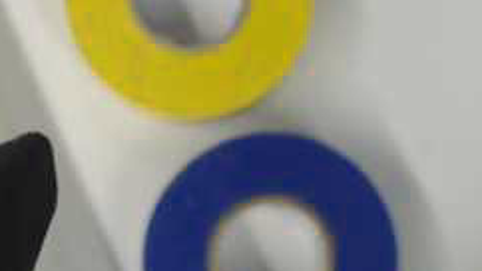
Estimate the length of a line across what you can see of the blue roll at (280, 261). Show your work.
Physical size ≈ 7.2 cm
Opposite edges: (146, 261), (395, 261)
Size in the image = 395 − 146 = 249 px
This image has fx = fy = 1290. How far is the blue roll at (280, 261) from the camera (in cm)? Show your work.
Depth = focal length × physical size ÷ size in the image = 1290 × 7.2 ÷ 249 = 37.3 cm
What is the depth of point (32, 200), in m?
0.15
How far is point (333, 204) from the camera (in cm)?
37.9
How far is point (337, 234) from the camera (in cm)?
37.8
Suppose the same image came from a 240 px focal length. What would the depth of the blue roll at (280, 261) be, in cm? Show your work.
Depth = focal length × physical size ÷ size in the image = 240 × 7.2 ÷ 249 = 6.9 cm
